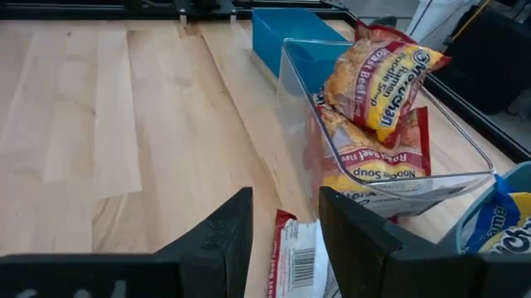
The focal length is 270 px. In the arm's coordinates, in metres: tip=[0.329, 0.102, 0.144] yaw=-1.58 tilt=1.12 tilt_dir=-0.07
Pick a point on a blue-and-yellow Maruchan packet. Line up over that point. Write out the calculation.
Blue-and-yellow Maruchan packet: pixel (496, 230)
Spot straight below the gripper: below the image
Offset right in the image ≈ 0.169 m
Offset up in the image ≈ 0.031 m
Image right, in the arm's axes = (cos(yaw), sin(yaw)) = (cos(-1.58), sin(-1.58)) = (-0.009, -1.000)
Image up, in the arm's axes = (-sin(yaw), cos(yaw)) = (1.000, -0.009)
Move = offset right × image right + offset up × image up = 0.169 × (-0.009, -1.000) + 0.031 × (1.000, -0.009) = (0.029, -0.169) m
New position = tip + move = (0.329, 0.102) + (0.029, -0.169) = (0.358, -0.067) m
Length of the move = √(0.029² + (-0.169)²) = 0.171 m
Lined up already (within 0.02 m)? 0.171 ≥ 0.02, so no
